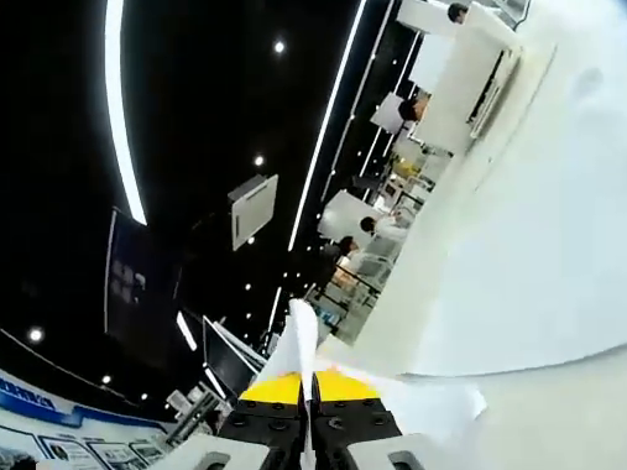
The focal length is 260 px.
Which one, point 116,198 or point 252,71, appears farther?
point 252,71

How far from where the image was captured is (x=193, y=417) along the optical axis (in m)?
3.543

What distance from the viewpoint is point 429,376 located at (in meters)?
0.166

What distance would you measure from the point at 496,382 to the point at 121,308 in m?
1.077

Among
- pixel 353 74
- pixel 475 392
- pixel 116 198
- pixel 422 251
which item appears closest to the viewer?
pixel 475 392

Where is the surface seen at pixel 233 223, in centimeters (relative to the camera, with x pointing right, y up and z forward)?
(-103.3, 16.1, 325.0)

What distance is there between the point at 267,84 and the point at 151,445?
208.69 inches

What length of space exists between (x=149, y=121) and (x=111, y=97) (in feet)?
2.494

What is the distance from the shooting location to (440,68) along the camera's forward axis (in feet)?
2.168

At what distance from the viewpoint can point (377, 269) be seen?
133.12 inches

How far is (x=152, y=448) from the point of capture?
2.270 metres

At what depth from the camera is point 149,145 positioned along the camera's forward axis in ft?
6.339

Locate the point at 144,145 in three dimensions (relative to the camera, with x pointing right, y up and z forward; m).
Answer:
(-1.506, 0.842, 1.884)

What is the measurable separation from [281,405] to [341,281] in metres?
4.899

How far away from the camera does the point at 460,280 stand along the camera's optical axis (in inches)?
9.06

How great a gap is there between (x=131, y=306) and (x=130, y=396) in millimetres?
4078

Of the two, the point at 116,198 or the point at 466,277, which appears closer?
the point at 466,277

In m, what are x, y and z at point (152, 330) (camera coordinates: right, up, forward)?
(-0.583, -0.336, 0.765)

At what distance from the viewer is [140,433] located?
2423 mm

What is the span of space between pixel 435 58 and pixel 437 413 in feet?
3.123

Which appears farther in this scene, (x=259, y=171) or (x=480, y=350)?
(x=259, y=171)

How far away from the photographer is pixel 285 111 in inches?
131.41

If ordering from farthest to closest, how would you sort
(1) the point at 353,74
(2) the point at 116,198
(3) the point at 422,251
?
(1) the point at 353,74 → (2) the point at 116,198 → (3) the point at 422,251
